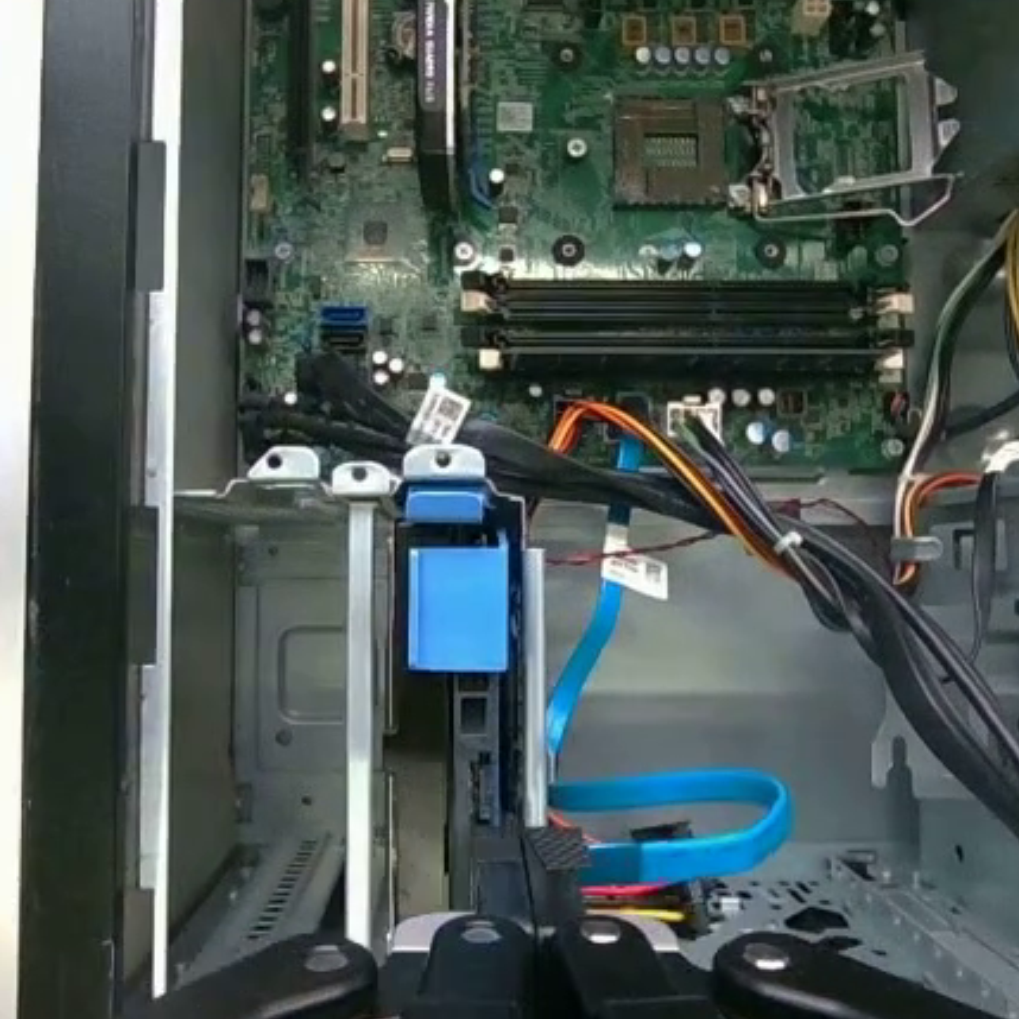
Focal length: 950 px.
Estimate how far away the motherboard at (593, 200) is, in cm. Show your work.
True span ≈ 22.7 cm
Opposite edges: (248, 200), (872, 200)
Span in the image = 872 − 248 = 624 px
Distance = focal length × true span ÷ span in the image = 950 × 22.7 ÷ 624 = 34.6 cm
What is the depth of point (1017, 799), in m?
0.23
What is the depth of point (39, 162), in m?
0.19
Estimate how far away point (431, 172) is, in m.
0.29
